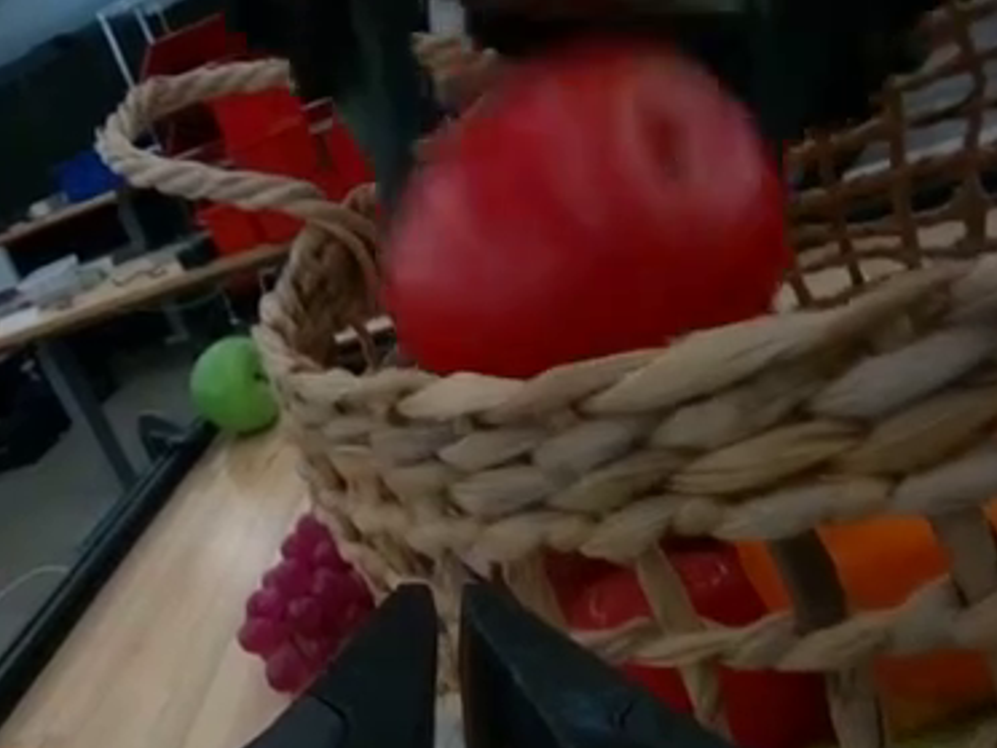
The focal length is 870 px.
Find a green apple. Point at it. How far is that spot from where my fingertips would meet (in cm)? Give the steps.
Where the fingertips would meet: pixel (462, 633), depth ≈ 11.0 cm
Green apple: pixel (229, 382), depth ≈ 73.1 cm
Forward = object depth − fingertip depth = 73.1 − 11.0 = 62.1 cm
Right of the fingertips ≈ -13.9 cm
Down from the fingertips ≈ -10.3 cm
Distance = √(forward² + right² + down²) = √(62.1² + (-13.9)² + (-10.3)²) = 64.5 cm
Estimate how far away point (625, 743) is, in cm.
6.6
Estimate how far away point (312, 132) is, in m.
2.20
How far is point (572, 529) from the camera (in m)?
0.14
